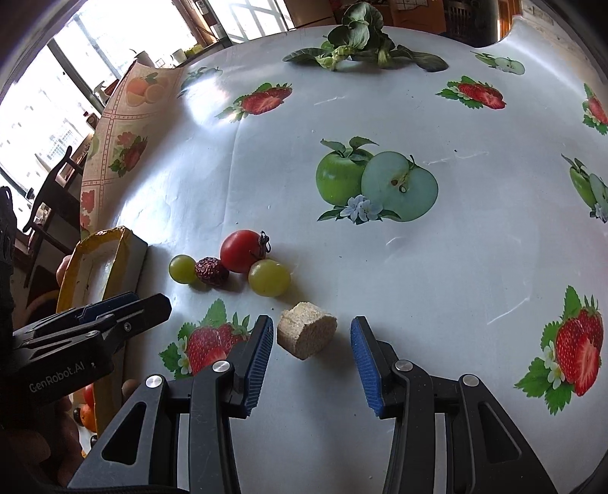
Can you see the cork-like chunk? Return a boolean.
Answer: True
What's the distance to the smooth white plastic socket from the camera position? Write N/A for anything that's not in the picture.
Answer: N/A
